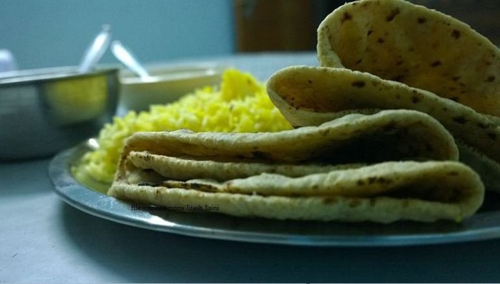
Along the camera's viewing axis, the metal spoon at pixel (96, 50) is 66.5 cm out.
